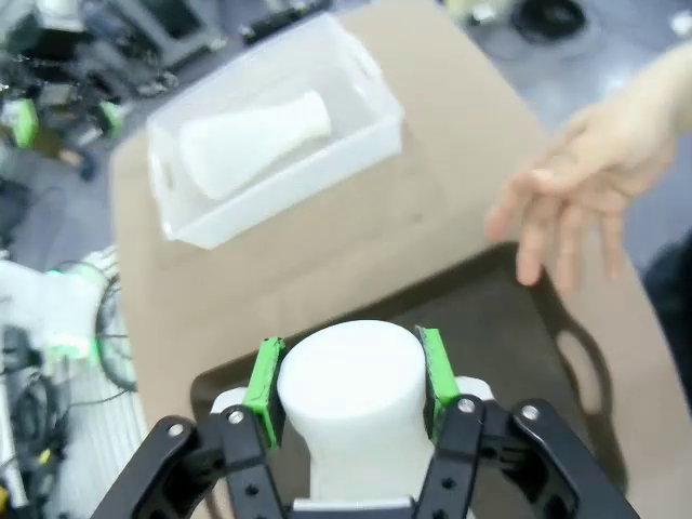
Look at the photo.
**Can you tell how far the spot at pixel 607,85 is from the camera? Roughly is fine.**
51 in.

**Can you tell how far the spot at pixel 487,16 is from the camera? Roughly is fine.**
54 in.

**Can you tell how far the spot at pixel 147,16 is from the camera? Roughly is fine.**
59 in.

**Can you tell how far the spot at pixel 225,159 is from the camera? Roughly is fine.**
16 in.

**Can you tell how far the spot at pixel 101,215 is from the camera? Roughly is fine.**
72 in.

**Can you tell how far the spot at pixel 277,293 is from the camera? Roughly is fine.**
17 in.

